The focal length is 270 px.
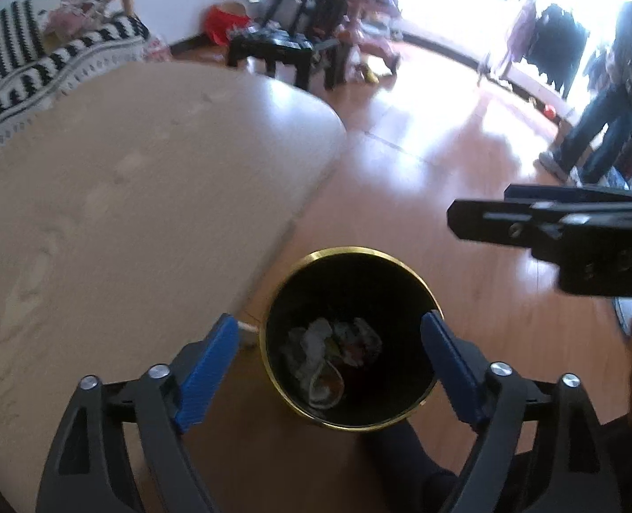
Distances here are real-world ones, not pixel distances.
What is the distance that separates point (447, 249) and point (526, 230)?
28.01 inches

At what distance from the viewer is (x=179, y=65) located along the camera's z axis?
295 mm

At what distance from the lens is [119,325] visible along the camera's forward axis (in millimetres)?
119

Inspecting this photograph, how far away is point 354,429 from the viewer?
0.26m

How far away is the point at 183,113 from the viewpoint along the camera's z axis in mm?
223

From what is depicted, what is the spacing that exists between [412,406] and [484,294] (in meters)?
0.52

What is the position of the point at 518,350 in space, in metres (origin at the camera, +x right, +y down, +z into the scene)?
(0.559, 0.273, 0.573)

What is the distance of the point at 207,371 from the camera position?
8.1 centimetres

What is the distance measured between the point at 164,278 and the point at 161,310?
1.9 cm

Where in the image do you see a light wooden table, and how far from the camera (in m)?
(126, 204), 0.161 m

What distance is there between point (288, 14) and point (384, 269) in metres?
1.69

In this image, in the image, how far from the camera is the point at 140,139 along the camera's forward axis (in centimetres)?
19.8

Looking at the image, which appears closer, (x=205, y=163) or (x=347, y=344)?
(x=205, y=163)

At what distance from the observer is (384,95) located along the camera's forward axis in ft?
3.94

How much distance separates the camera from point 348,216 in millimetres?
747

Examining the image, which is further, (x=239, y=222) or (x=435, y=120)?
(x=435, y=120)

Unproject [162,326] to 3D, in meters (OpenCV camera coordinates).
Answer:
(-0.081, 0.038, 0.124)

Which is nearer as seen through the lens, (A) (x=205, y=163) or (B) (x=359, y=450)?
(A) (x=205, y=163)
